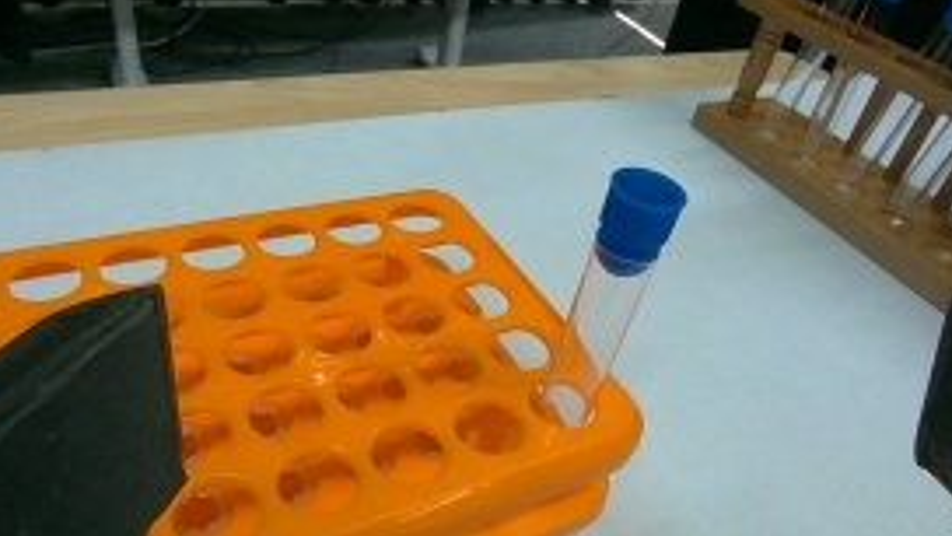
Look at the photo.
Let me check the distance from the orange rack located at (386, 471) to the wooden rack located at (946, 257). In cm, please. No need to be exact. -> It's about 32 centimeters.
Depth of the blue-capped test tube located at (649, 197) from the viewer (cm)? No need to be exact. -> Estimated at 16 centimeters.
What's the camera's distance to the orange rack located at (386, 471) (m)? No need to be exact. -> Somewhere near 0.18 meters.
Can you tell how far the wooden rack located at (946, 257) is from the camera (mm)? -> 368 millimeters, roughly.
